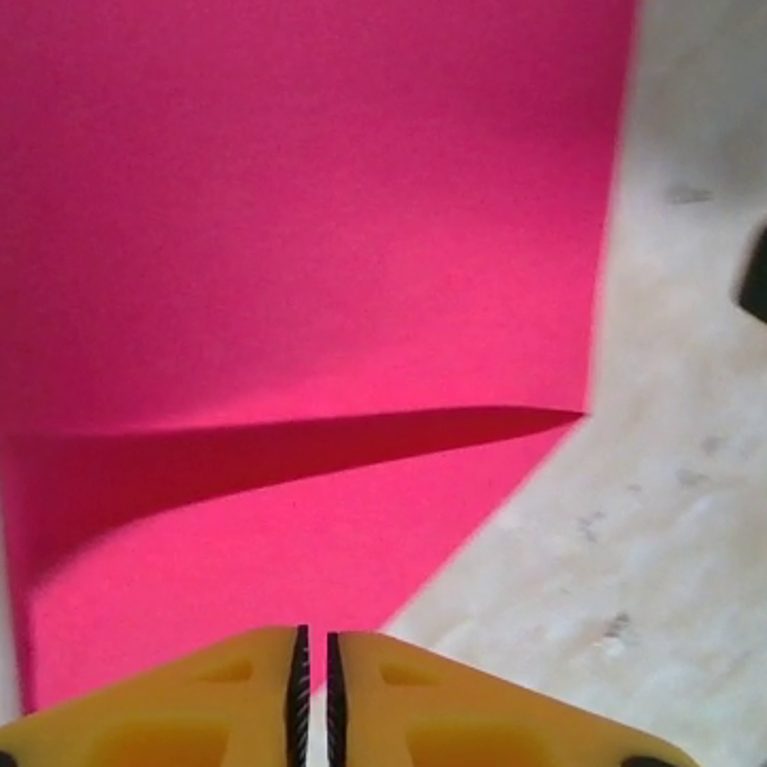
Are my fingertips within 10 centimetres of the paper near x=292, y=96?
yes
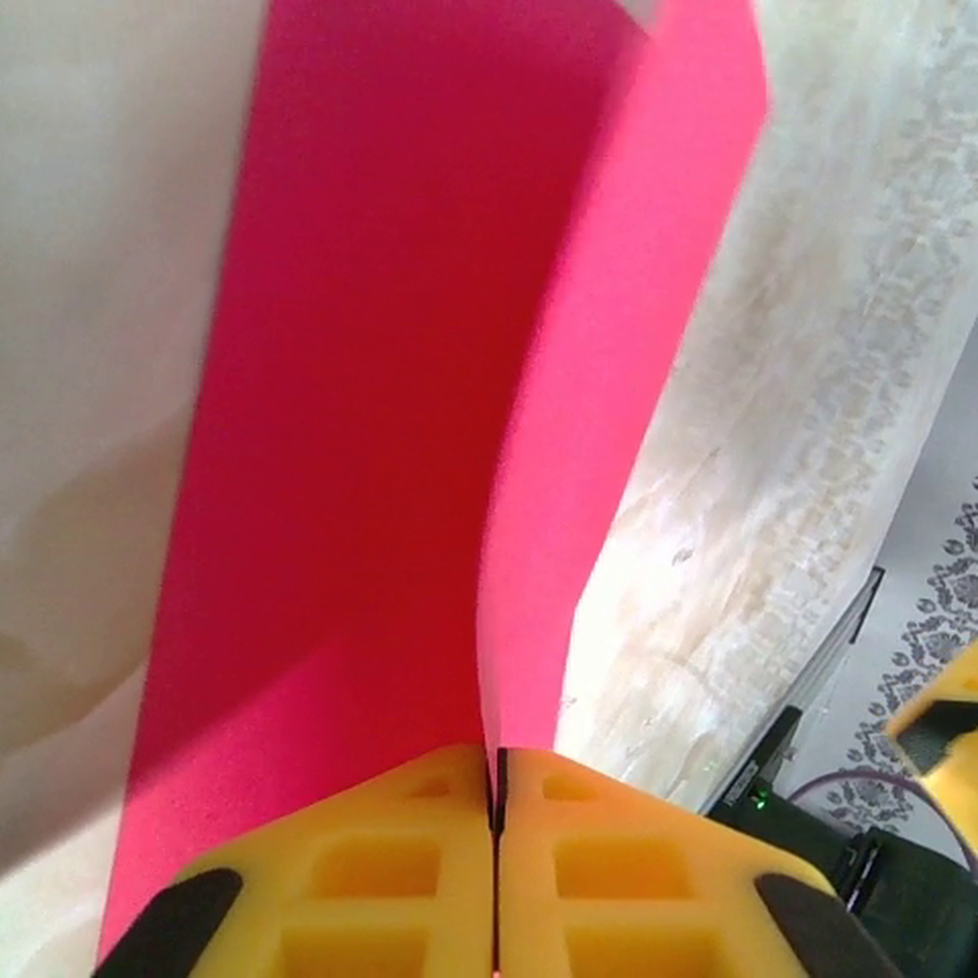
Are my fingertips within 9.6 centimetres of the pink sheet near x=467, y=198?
yes
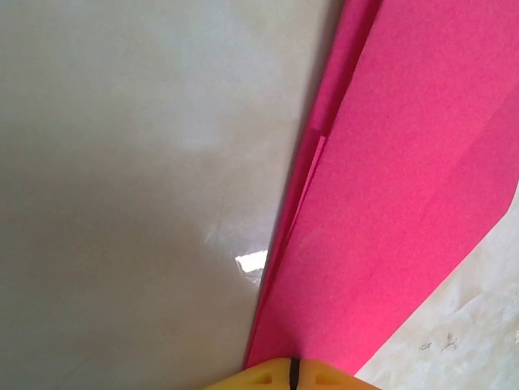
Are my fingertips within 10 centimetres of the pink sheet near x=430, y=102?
yes
